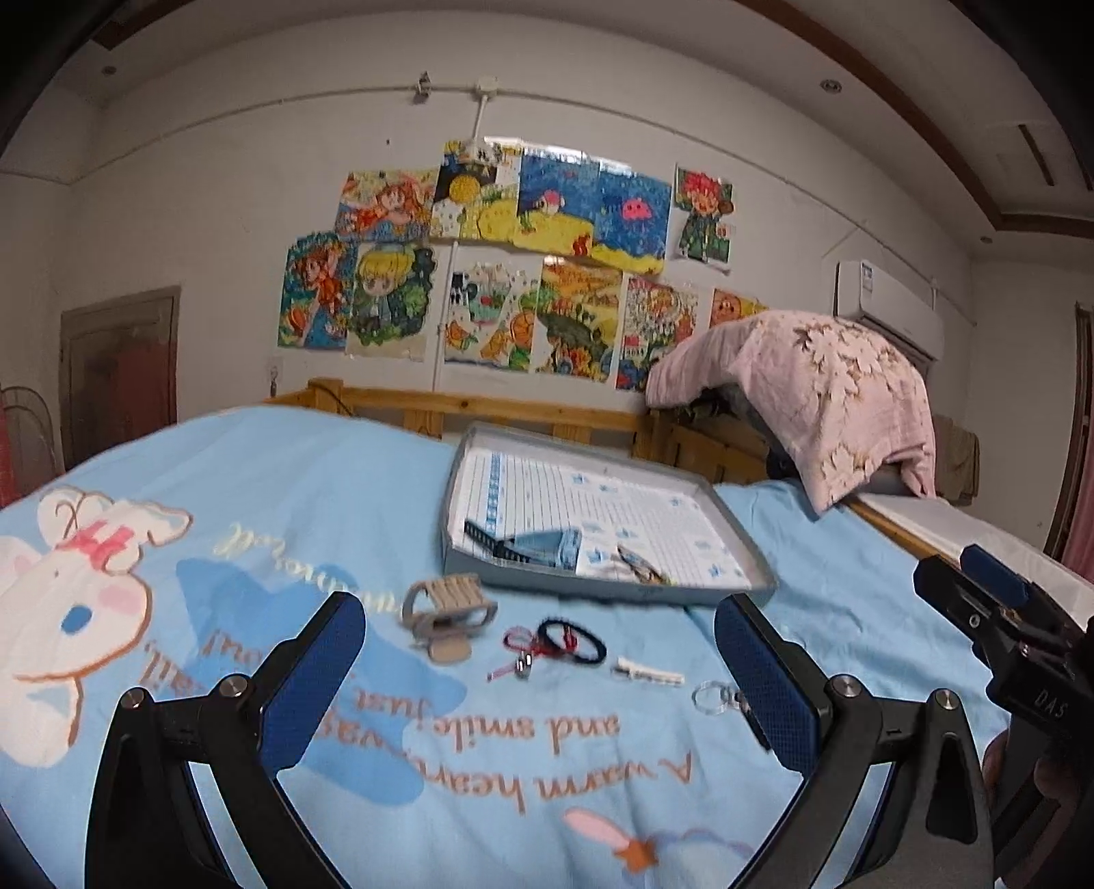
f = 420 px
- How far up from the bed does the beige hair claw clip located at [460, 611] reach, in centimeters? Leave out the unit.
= 4.9
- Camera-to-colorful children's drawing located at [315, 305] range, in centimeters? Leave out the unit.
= 109.8
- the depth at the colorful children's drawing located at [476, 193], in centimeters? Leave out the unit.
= 106.8
